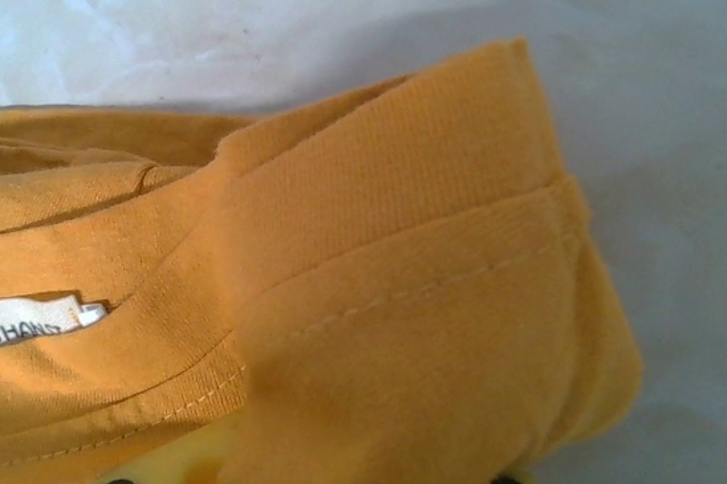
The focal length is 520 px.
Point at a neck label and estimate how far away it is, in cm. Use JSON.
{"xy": [4, 325], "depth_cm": 11.0}
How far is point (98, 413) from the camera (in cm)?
11.3
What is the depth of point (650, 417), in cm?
7.5
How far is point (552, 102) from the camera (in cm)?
7.9
